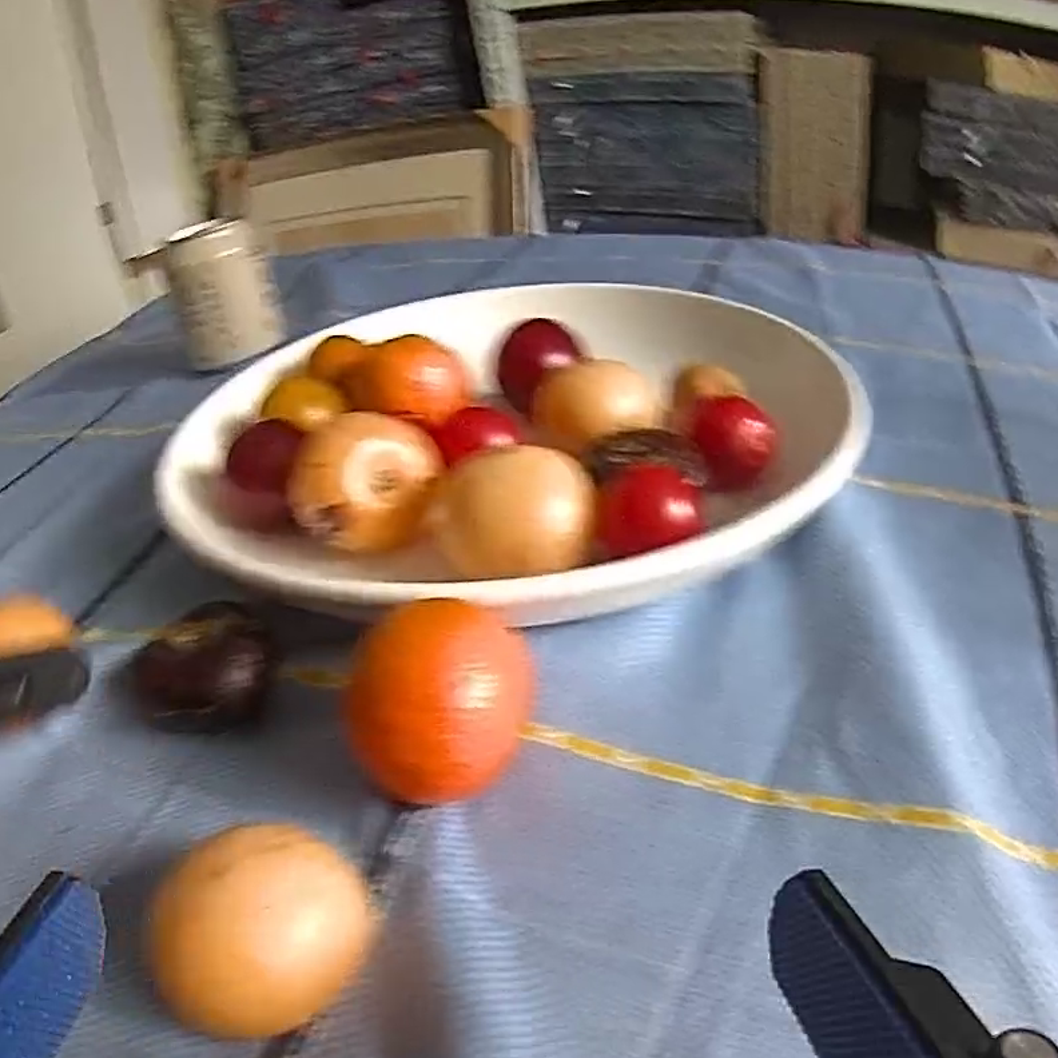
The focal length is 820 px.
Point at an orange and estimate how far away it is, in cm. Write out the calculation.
Position in the image: (442, 685)
Endpoints: (412, 804), (463, 601)
Size in the image = √((463 - 412)² + (804 - 601)²) = 209 px
Real size ≈ 4.6 cm
Distance from the camera = focal length · real size / size in the image = 820 · 4.6 / 209 = 18.0 cm
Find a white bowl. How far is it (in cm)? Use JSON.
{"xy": [664, 330], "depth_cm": 35.0}
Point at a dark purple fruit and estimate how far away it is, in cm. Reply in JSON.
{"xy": [205, 673], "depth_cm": 22.0}
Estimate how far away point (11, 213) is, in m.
1.17
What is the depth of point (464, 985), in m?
0.16
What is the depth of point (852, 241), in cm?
108.3
